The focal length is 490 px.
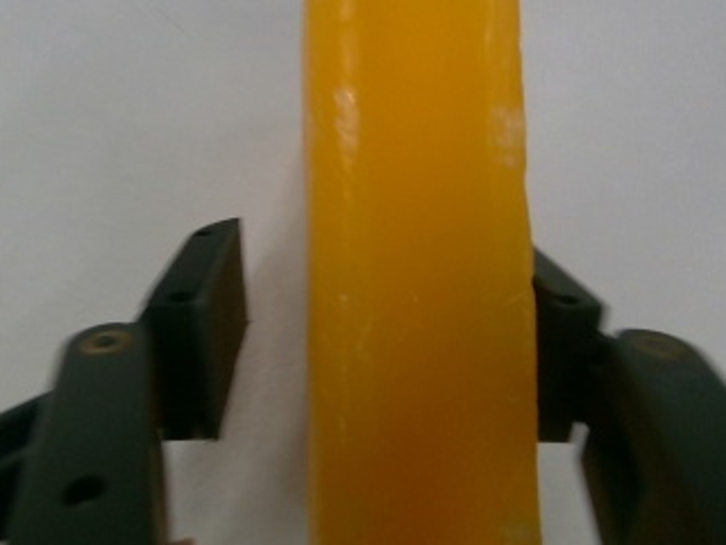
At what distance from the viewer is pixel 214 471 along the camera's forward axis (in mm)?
121

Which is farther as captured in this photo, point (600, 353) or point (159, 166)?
point (159, 166)

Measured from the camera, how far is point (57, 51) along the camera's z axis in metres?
0.123

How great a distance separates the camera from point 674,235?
5.73 inches

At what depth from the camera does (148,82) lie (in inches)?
4.97

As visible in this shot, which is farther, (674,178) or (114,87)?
(674,178)

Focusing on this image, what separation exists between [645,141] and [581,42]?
0.034 meters

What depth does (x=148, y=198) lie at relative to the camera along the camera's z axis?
0.406ft

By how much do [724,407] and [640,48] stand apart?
12.1cm

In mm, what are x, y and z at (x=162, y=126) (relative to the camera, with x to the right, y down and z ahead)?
(-53, -39, 126)

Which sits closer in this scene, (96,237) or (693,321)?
(96,237)

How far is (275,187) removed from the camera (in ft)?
0.423

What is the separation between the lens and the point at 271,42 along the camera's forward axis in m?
0.131

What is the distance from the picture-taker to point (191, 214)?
0.125 metres

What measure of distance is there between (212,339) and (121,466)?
0.028 metres

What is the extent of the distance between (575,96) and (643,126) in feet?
0.070

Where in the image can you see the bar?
(418, 282)

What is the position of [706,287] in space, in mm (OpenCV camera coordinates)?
(95, 4, 145)
